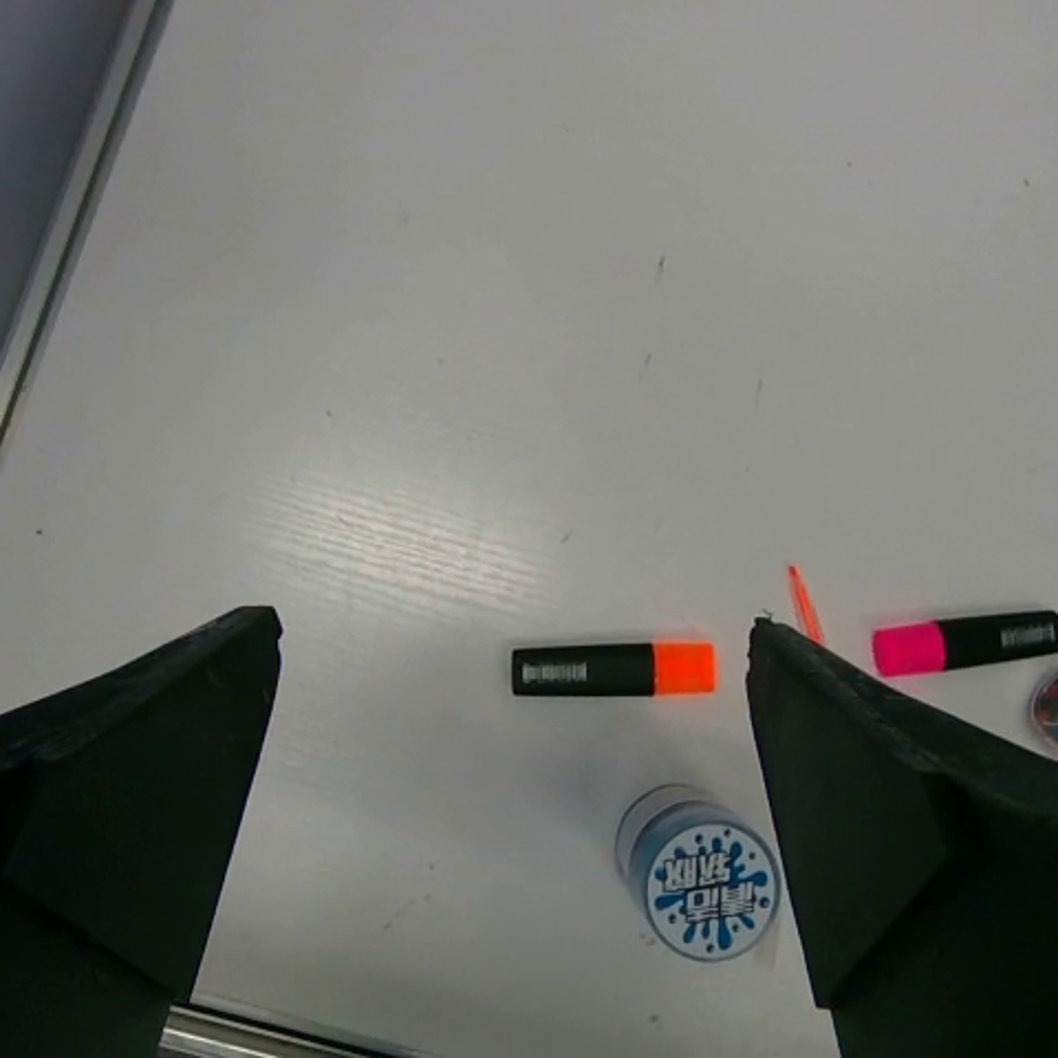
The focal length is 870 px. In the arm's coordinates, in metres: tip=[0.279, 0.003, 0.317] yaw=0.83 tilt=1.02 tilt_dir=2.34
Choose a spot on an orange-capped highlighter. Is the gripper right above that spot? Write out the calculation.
Orange-capped highlighter: pixel (622, 671)
Spot straight below the gripper: (470, 644)
Error right in the image ≈ 0.077 m
Error up in the image ≈ -0.013 m
Image right, in the arm's axes = (cos(yaw), sin(yaw)) = (cos(0.83), sin(0.83)) = (0.675, 0.738)
Image up, in the arm's axes = (-sin(yaw), cos(yaw)) = (-0.738, 0.675)
Move = error right × image right + error up × image up = 0.077 × (0.675, 0.738) + (-0.013) × (-0.738, 0.675) = (0.062, 0.048) m
Target = tip + move = (0.279, 0.003) + (0.062, 0.048) = (0.341, 0.051) m
Length of the move = √(0.062² + 0.048²) = 0.078 m
Lined up (within 0.02 m)? 0.078 ≥ 0.02, so no
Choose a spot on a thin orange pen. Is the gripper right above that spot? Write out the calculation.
Thin orange pen: pixel (794, 578)
Spot straight below the gripper: (470, 644)
Error right in the image ≈ 0.173 m
Error up in the image ≈ 0.038 m
Image right, in the arm's axes = (cos(yaw), sin(yaw)) = (cos(0.83), sin(0.83)) = (0.675, 0.738)
Image up, in the arm's axes = (-sin(yaw), cos(yaw)) = (-0.738, 0.675)
Move = error right × image right + error up × image up = 0.173 × (0.675, 0.738) + 0.038 × (-0.738, 0.675) = (0.089, 0.153) m
Target = tip + move = (0.279, 0.003) + (0.089, 0.153) = (0.368, 0.156) m
Length of the move = √(0.089² + 0.153²) = 0.177 m
Lined up (within 0.02 m)? 0.177 ≥ 0.02, so no
